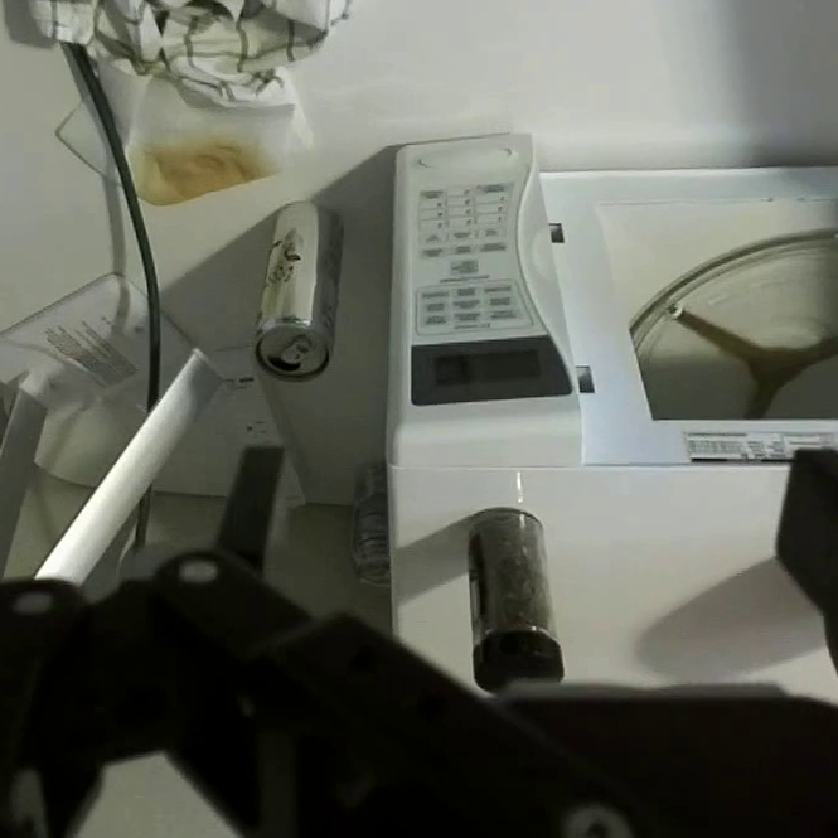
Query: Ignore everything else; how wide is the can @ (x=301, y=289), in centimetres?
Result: Roughly 5.4 cm.
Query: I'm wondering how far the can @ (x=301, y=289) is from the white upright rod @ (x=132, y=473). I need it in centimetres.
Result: Roughly 17.8 cm.
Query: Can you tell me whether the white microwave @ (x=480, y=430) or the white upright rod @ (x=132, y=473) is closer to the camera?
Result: The white microwave.
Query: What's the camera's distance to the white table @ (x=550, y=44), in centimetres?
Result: Roughly 63.9 cm.
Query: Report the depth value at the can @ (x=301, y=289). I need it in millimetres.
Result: Roughly 659 mm.
